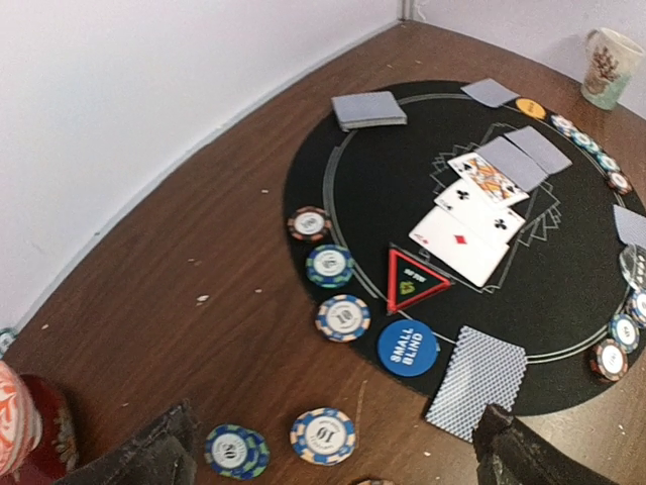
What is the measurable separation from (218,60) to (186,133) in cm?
11.3

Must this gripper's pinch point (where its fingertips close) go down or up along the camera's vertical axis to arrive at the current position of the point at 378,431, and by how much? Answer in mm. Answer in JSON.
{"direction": "down", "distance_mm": 83}

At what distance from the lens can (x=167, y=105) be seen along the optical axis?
378 millimetres

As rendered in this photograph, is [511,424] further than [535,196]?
No

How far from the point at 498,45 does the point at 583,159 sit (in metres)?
0.412

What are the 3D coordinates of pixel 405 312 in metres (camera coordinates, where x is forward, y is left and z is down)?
(0.283, -0.062, 0.051)

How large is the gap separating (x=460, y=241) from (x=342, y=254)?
11.7 centimetres

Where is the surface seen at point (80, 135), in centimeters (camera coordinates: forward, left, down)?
(29.9, 28.8, -13.3)

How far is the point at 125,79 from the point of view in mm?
310

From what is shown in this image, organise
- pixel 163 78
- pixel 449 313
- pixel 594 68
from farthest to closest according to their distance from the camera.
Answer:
pixel 594 68 > pixel 163 78 > pixel 449 313

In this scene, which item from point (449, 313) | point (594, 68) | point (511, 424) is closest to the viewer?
point (511, 424)

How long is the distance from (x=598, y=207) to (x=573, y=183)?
45 millimetres

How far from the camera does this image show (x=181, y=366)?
0.267 meters

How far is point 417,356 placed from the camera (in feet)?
0.844

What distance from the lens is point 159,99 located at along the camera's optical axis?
0.364 m

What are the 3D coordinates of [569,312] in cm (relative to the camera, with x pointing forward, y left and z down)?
(26.7, -22.7, 5.7)

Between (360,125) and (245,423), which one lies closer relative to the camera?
(245,423)

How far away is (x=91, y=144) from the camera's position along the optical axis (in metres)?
0.317

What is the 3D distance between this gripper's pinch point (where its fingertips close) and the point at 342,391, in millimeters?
169

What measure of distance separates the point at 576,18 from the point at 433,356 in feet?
2.340

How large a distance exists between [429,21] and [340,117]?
1.736 feet

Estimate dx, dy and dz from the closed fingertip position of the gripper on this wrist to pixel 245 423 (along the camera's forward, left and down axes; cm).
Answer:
(14.7, 7.0, 8.2)

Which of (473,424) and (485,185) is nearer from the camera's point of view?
(473,424)

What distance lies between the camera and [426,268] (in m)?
0.300

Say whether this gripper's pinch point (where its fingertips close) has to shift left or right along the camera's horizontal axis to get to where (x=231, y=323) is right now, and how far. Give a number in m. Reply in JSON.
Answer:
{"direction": "left", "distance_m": 0.090}

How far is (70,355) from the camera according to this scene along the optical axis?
0.271 m

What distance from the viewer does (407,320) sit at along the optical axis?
27.4 centimetres
